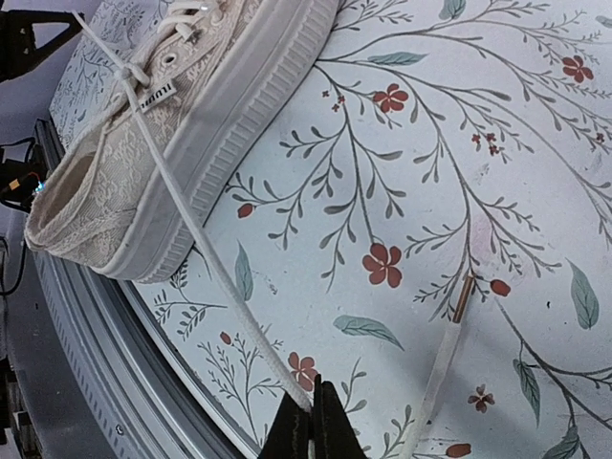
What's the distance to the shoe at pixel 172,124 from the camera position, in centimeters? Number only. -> 14.1
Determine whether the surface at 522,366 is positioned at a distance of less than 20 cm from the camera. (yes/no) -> yes
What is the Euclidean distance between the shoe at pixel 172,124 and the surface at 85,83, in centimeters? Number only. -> 34.1
